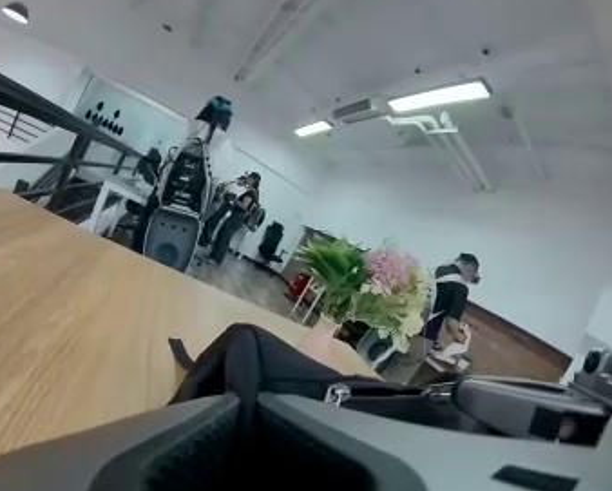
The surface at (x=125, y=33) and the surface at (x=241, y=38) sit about 2.4 meters from each other.
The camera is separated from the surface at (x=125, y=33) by 3.7 meters.
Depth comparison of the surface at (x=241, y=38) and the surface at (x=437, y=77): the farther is the surface at (x=241, y=38).
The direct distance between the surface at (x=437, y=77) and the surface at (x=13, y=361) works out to 3.7 meters.
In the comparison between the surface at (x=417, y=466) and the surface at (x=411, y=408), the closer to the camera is the surface at (x=417, y=466).
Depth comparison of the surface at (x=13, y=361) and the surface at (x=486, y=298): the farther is the surface at (x=486, y=298).
